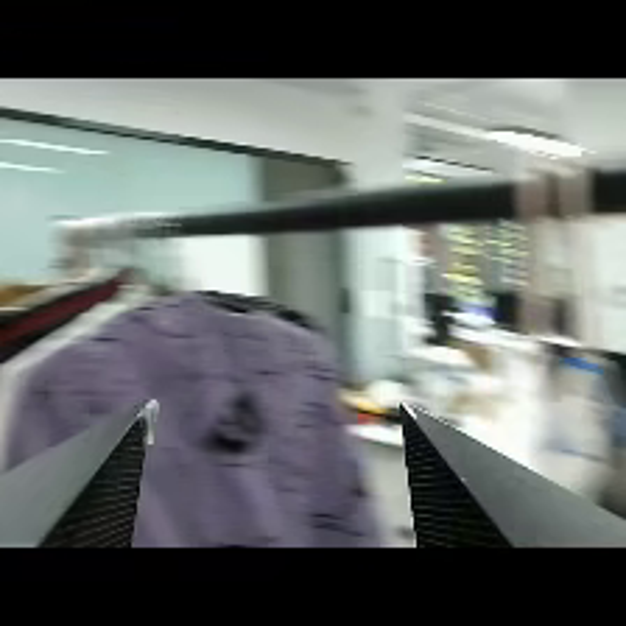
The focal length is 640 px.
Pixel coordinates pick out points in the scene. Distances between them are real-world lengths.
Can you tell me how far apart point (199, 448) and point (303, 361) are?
6.73 inches

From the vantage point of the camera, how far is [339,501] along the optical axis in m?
0.797

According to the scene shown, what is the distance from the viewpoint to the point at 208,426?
0.757 meters

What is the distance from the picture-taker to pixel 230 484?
751 mm

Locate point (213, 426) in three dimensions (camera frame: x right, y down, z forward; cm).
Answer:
(-6.9, 9.7, 75.9)

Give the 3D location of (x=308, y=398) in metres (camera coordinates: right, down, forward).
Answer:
(0.047, 0.068, 0.812)

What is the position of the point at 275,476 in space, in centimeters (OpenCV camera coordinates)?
(0.4, 15.9, 77.0)

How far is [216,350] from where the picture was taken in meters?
0.775

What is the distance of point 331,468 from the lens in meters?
0.806

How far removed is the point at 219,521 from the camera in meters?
0.740

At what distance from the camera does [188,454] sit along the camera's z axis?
74.5 cm

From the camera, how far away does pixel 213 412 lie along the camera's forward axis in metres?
0.757

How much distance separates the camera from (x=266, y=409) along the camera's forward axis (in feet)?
2.572
